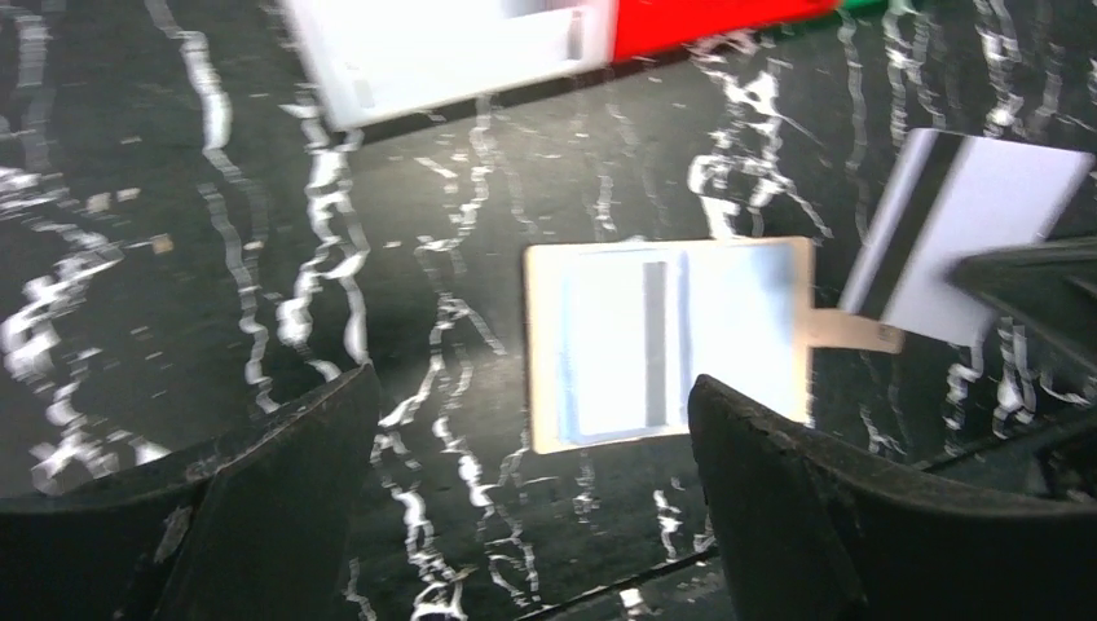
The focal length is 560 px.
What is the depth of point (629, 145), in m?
0.282
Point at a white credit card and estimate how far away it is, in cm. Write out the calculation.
Pixel: (981, 190)
Edges: (923, 334), (1004, 142)
Span in pixels = sqrt((1004 - 923)**2 + (334 - 142)**2) = 208 px
True span ~ 8.2 cm
Depth = focal length * true span / span in pixels = 560 * 8.2 / 208 = 22.1 cm
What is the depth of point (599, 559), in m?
0.306
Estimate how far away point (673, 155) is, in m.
0.288
